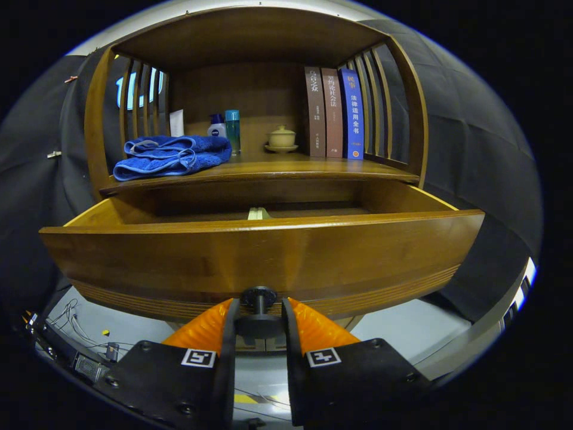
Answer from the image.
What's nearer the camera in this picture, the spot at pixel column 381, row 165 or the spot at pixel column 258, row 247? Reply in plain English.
The spot at pixel column 258, row 247 is in front.
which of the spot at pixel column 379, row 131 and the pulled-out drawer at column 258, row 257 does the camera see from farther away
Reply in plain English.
The spot at pixel column 379, row 131.
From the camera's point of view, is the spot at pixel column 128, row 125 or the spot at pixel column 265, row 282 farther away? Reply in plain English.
The spot at pixel column 128, row 125 sits farther back.
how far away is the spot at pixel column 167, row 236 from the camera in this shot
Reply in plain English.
Looks like 11.4 centimetres.
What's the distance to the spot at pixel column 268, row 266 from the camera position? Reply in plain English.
About 13.3 centimetres from the camera.
